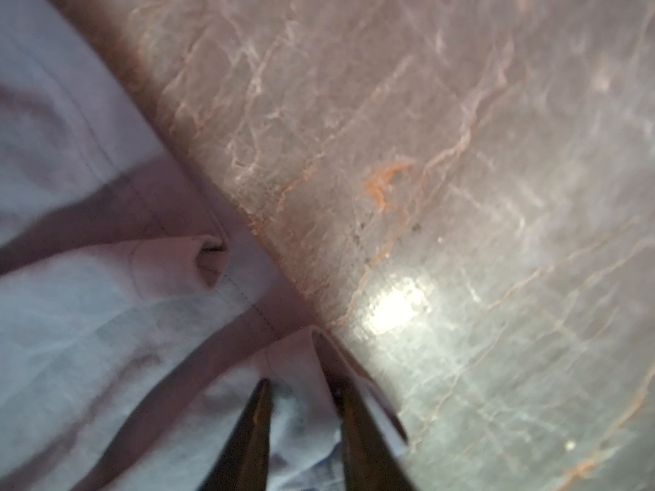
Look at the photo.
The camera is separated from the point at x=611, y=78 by 104 mm.
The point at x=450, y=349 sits 118 mm from the camera.
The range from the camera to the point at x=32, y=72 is 77 mm.
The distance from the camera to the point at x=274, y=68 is 92 mm.
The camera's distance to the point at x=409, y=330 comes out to 115 mm.
